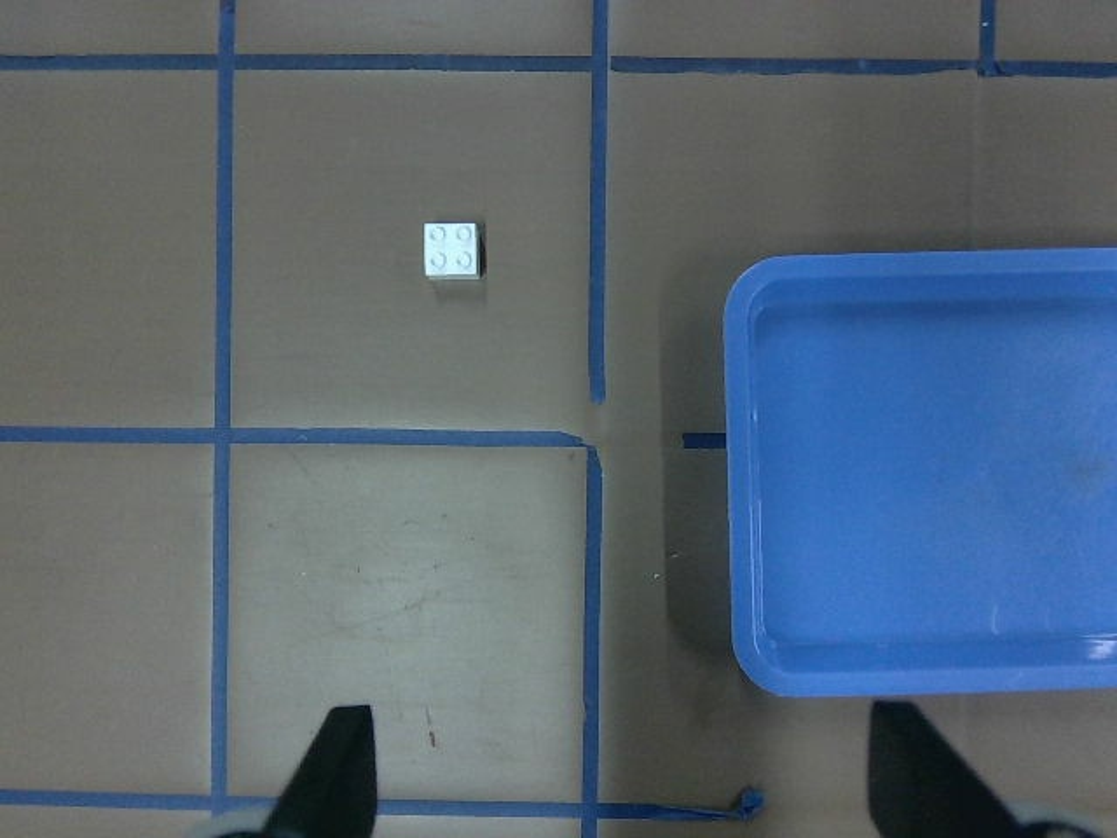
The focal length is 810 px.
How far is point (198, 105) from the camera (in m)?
0.52
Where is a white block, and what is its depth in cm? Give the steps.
Position in the image: (451, 245)
Opposite edges: (452, 222), (452, 278)
Size in pixels = 278 - 222 = 56 px
Actual size ≈ 3.5 cm
Depth = focal length * actual size / size in pixels = 810 * 3.5 / 56 = 50.6 cm
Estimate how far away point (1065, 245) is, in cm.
51.2
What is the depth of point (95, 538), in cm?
52.6
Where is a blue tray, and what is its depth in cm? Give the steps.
Position in the image: (920, 400)
Opposite edges: (919, 253), (931, 691)
Size in pixels = sqrt((931 - 919)^2 + (691 - 253)^2) = 438 px
Actual size ≈ 26.2 cm
Depth = focal length * actual size / size in pixels = 810 * 26.2 / 438 = 48.5 cm
